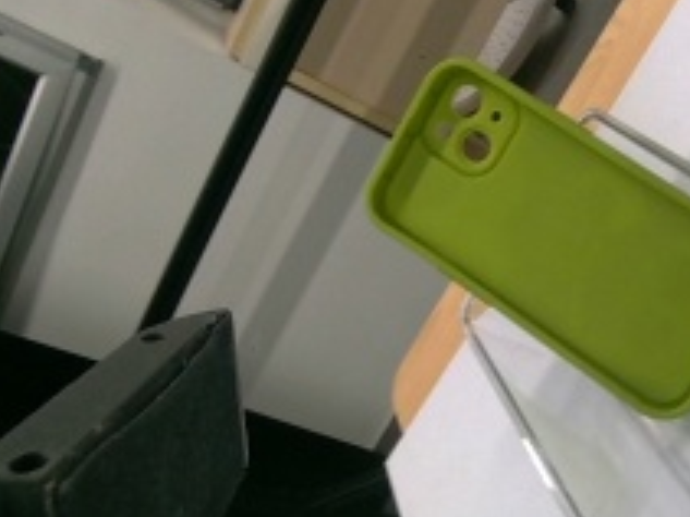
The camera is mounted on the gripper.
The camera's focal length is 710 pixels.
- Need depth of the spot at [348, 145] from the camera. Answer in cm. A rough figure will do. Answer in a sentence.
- The range from the camera to the spot at [348, 145] is 142 centimetres.
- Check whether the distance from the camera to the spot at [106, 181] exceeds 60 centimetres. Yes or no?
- Yes.
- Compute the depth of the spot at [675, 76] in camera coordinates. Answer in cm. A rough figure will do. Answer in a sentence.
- The camera sees the spot at [675, 76] at a depth of 33 centimetres.
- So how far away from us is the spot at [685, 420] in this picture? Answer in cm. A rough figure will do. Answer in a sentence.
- Looking through the camera, the spot at [685, 420] is about 25 centimetres away.
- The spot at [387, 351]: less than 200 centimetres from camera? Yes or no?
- Yes.
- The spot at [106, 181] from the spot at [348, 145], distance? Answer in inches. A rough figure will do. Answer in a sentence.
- A straight line from the spot at [106, 181] to the spot at [348, 145] would be 17 inches long.
